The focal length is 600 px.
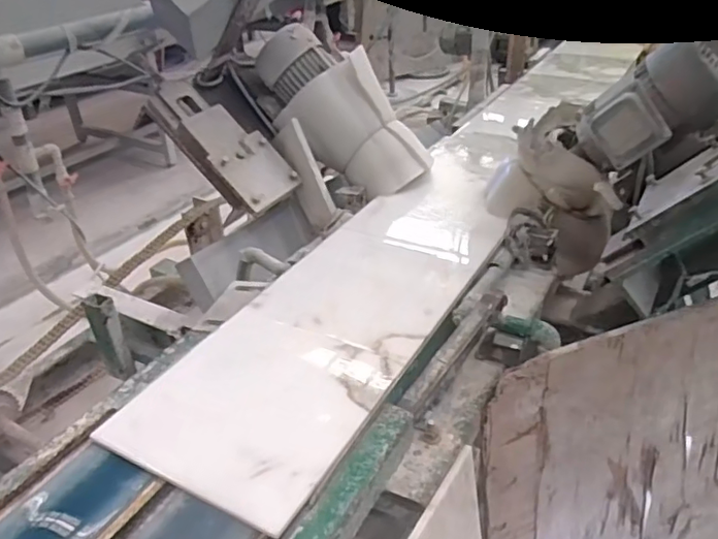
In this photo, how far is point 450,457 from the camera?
2.642 feet

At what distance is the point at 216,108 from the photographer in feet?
4.43

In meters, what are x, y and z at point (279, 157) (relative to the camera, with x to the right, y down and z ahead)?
(-0.180, -0.252, 1.353)

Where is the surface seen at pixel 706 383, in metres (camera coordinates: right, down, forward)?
(0.586, 0.192, 1.014)

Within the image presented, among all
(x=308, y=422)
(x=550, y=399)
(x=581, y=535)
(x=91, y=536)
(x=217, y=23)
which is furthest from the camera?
(x=217, y=23)

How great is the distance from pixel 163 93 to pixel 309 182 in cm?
37.5

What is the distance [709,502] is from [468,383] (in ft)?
2.04

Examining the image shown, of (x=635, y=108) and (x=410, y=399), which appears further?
(x=635, y=108)

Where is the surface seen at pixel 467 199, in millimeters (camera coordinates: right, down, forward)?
(254, -163, 1402)

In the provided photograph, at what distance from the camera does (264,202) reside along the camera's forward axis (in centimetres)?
128.3

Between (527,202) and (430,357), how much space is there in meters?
0.46

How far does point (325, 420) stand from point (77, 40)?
6.496 feet

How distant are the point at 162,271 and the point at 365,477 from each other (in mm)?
1739

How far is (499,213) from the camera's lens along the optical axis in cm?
123.6

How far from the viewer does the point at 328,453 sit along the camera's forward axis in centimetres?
73.1

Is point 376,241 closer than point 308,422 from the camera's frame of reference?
No

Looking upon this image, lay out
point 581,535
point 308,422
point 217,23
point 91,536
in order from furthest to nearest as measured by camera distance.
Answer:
point 217,23
point 581,535
point 308,422
point 91,536

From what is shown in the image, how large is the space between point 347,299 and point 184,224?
1.15m

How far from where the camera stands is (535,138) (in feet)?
3.97

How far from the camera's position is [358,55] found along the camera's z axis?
1.40 m

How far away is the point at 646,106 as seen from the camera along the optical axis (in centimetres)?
95.6

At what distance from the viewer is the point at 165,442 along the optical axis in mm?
757

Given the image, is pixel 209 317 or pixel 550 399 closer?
pixel 550 399
